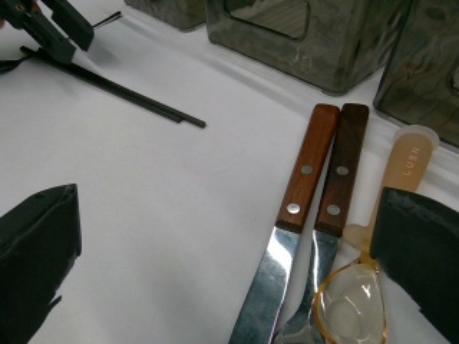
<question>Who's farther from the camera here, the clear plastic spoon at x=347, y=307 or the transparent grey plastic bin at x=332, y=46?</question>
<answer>The transparent grey plastic bin</answer>
